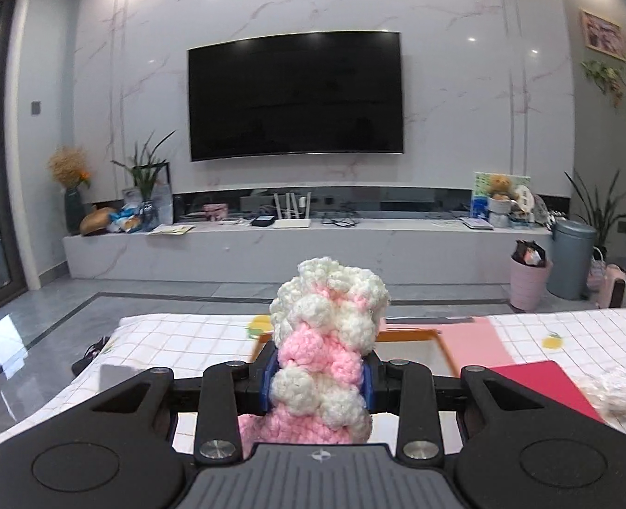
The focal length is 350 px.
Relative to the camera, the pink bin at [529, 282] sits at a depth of 1.376 meters.
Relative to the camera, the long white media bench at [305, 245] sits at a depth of 1.818 meters.
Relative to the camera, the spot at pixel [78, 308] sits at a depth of 1.646 meters.
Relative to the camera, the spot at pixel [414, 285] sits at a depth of 1.807 meters.
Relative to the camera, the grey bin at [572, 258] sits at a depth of 1.450 meters.
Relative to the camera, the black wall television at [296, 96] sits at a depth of 1.738 meters.
